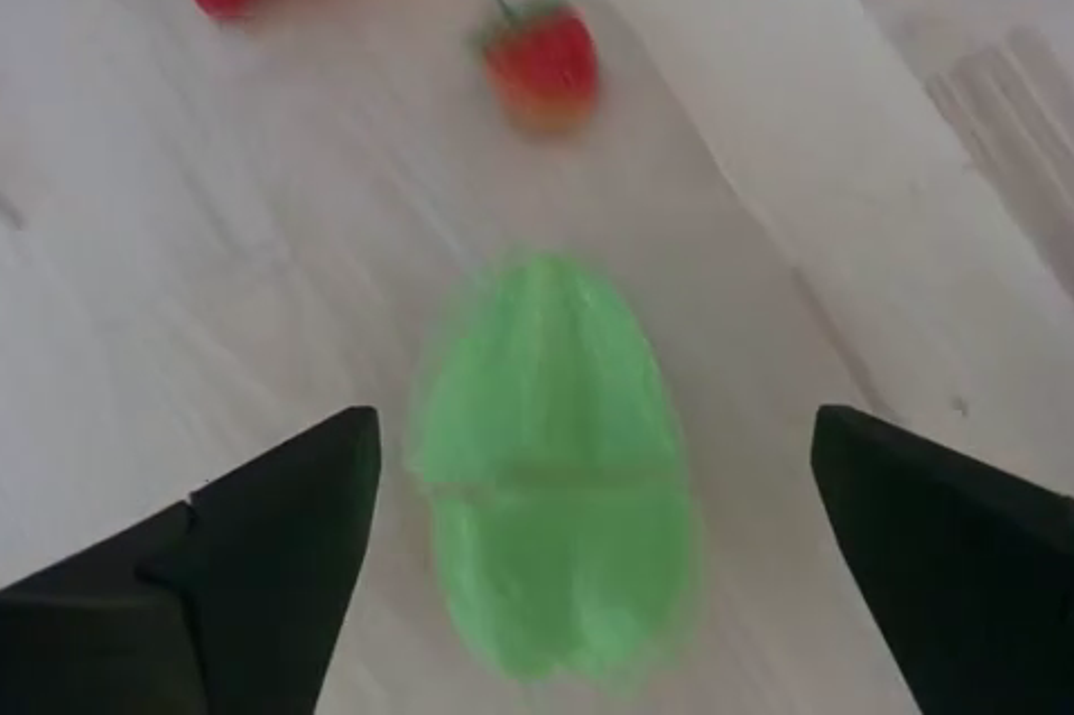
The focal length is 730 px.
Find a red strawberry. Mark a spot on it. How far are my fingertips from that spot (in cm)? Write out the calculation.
Where the fingertips would meet: pixel (604, 445), depth ≈ 11.0 cm
Red strawberry: pixel (539, 50), depth ≈ 15.5 cm
Ahead = object depth - fingertip depth = 15.5 - 11.0 = 4.5 cm
Right of the fingertips ≈ -1.0 cm
Down from the fingertips ≈ -7.6 cm
Straight-line distance = √(ahead² + right² + down²) = √(4.5² + (-1.0)² + (-7.6)²) = 8.9 cm
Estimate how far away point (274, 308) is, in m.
0.172
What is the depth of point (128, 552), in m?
0.063
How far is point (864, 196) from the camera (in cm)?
16.0
